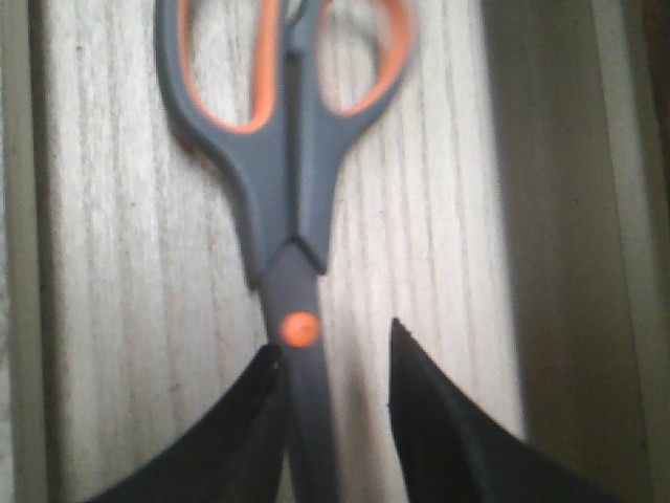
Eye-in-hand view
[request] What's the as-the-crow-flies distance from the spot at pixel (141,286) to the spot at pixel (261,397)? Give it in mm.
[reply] ~68 mm
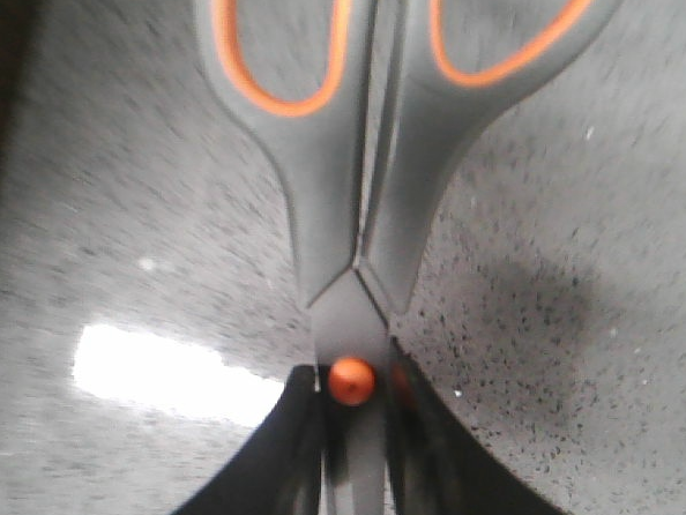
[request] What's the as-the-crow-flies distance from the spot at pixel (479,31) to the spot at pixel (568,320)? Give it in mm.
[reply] ~129 mm
